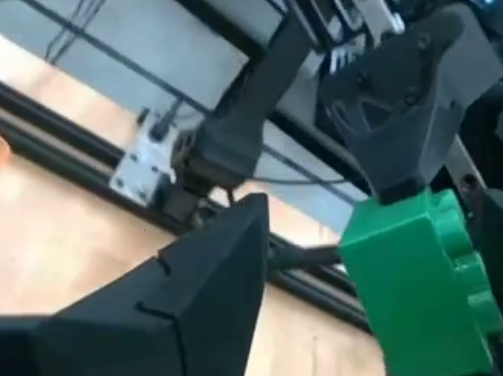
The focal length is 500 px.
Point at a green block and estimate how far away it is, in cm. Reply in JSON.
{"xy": [414, 262], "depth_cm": 9.7}
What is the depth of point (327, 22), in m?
0.201
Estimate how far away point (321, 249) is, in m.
0.649
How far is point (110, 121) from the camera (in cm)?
68.7
